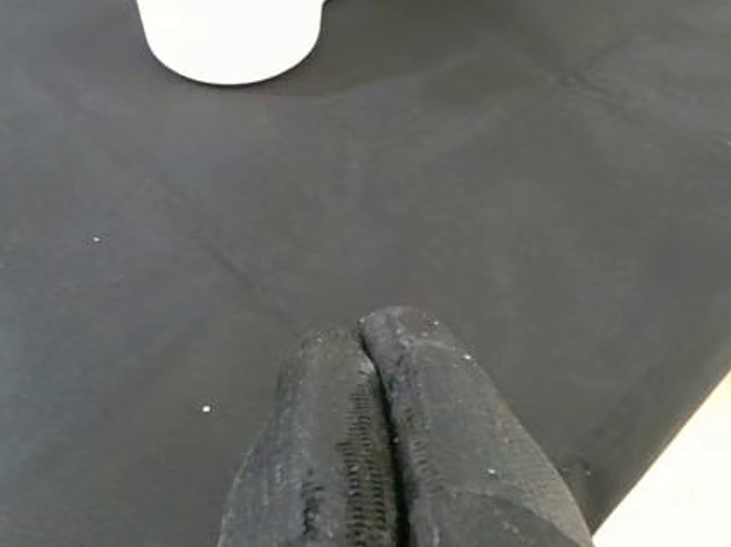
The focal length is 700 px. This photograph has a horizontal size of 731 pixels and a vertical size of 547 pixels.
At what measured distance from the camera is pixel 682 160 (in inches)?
10.39

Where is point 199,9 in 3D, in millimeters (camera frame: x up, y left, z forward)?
(87, 55, 227)

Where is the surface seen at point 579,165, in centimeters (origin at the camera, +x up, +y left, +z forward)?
(3.9, -7.6, 25.7)

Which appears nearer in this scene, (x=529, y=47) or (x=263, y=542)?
(x=263, y=542)

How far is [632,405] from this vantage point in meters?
0.21

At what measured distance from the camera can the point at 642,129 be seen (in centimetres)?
27.1

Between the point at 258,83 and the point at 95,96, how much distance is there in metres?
0.06

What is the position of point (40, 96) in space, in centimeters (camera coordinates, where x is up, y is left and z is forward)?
(6.4, 11.9, 24.8)

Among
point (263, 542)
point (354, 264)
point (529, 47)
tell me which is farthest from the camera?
point (529, 47)

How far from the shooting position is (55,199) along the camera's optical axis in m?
0.22

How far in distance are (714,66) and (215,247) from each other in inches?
8.60

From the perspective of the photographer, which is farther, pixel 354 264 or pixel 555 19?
pixel 555 19

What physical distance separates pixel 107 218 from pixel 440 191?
11.1 cm

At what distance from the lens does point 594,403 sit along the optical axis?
208 millimetres

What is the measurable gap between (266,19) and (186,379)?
0.12 m

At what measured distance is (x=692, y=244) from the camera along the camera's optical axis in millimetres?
243

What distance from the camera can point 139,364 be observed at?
0.19m

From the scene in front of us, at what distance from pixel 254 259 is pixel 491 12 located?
161mm

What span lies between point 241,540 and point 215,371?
5.38 inches

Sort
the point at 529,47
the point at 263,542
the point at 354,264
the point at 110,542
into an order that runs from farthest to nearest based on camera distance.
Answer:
1. the point at 529,47
2. the point at 354,264
3. the point at 110,542
4. the point at 263,542

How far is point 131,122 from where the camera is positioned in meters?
0.24

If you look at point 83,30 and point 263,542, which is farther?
point 83,30

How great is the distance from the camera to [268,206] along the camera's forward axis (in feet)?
0.75
